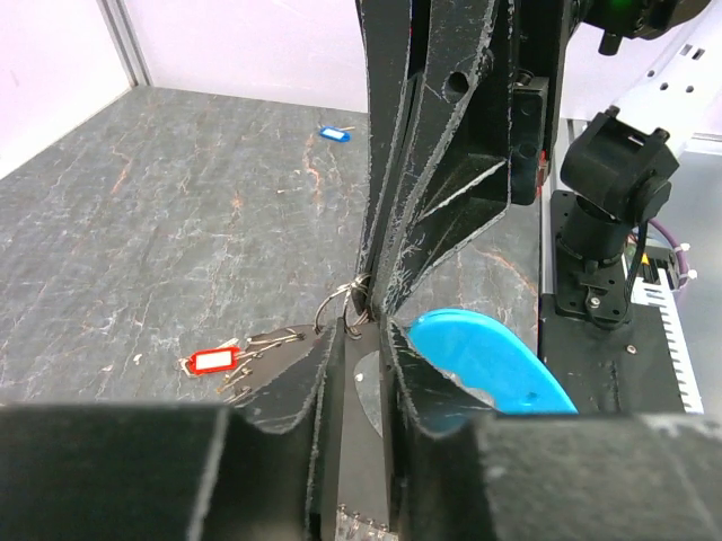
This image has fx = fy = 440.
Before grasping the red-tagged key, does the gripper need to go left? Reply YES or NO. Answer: YES
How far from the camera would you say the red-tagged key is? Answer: About 39.1 centimetres
